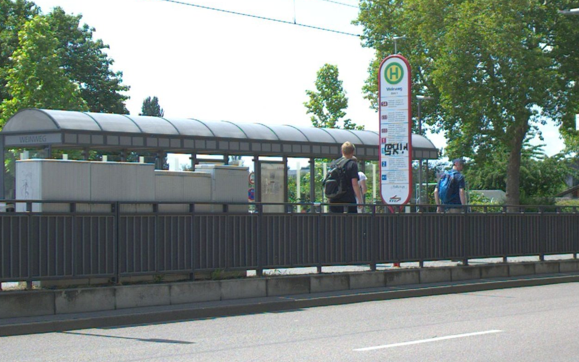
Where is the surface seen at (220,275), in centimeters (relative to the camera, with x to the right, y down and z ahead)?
(-85, 115, 1942)

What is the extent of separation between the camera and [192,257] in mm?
18900

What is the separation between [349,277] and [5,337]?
7120mm

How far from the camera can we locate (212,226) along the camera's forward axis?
62.9 ft

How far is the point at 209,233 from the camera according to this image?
19.2m

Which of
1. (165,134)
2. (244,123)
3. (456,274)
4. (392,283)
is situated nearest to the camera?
(392,283)

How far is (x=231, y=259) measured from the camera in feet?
63.8

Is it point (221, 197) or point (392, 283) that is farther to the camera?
point (392, 283)

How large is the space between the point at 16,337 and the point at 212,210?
4.35m

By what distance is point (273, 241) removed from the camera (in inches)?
794

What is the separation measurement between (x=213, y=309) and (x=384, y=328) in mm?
2146

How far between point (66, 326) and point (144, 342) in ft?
3.91

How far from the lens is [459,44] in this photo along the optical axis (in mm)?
76613

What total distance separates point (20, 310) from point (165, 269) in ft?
8.54

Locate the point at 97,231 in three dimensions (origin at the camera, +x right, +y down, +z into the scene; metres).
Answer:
(-2.13, 0.56, 17.45)

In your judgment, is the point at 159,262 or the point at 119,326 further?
the point at 159,262

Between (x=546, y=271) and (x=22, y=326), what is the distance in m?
13.0

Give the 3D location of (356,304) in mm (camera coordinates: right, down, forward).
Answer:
(866, 1590, 20477)

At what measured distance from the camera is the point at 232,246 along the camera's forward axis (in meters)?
19.5

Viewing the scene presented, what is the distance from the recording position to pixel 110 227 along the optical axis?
1770cm

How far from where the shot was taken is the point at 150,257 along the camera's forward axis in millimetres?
18252

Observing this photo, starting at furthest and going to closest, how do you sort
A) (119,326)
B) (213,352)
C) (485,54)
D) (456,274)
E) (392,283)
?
(485,54) > (456,274) > (392,283) > (119,326) > (213,352)

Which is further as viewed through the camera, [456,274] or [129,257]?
[456,274]
